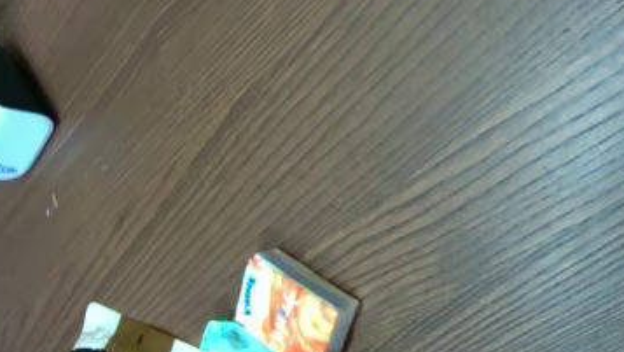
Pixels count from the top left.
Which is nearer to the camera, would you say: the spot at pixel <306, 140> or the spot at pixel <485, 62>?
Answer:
The spot at pixel <485, 62>
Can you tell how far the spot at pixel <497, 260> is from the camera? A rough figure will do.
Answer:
Approximately 306 millimeters
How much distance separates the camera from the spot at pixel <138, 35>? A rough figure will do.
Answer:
Approximately 480 millimeters
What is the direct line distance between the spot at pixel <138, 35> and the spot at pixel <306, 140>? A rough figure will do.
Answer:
Approximately 189 millimeters
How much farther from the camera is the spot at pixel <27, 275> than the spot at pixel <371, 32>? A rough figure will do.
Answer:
Approximately 244 millimeters
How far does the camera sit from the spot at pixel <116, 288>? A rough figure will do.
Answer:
Approximately 511 millimeters
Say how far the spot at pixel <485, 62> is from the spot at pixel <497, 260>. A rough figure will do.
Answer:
Approximately 111 millimeters
